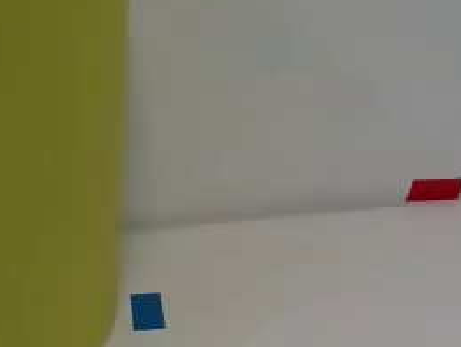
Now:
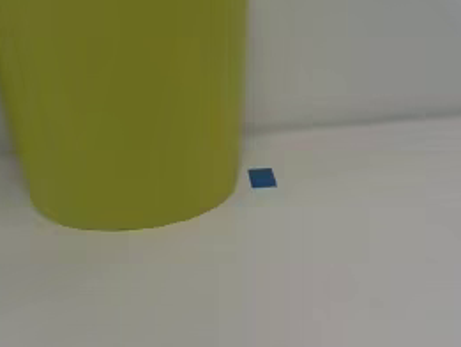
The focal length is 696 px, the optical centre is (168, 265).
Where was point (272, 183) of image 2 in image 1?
[160, 320]
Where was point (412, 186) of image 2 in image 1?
[330, 330]
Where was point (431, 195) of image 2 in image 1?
out of view
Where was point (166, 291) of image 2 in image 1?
out of view
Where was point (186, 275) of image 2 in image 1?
out of view
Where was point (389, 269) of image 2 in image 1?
out of view
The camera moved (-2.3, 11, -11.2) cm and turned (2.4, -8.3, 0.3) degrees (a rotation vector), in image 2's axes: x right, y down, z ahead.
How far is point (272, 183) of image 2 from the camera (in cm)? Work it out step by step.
Same point in image 1: (160, 320)
Lens distortion: small
With the camera's turn undone = (160, 320) rotated by (-2.4, 8.3, -0.3) degrees = (262, 350)
Parallax in y = 350 - 183 = 167 px
Pixels from centre = 350 - 265 = 85 px
Depth = (focal length * move down - pixels from centre * move ahead) / parallax = (696 * 11 - 85 * (-11.2)) / 167 = (7656 - (-952)) / 167 = 8608 / 167 = 51.5 cm
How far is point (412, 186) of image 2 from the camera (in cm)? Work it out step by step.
Same point in image 1: (330, 330)
Lens distortion: small
With the camera's turn undone = (330, 330) rotated by (-2.4, 8.3, -0.3) degrees = (442, 362)
Parallax in y = 362 - 186 = 176 px
Pixels from centre = 362 - 265 = 97 px
Depth = (focal length * move down - pixels from centre * move ahead) / parallax = (696 * 11 - 97 * (-11.2)) / 176 = (7656 - (-1086.4)) / 176 = 8742.4 / 176 = 49.7 cm
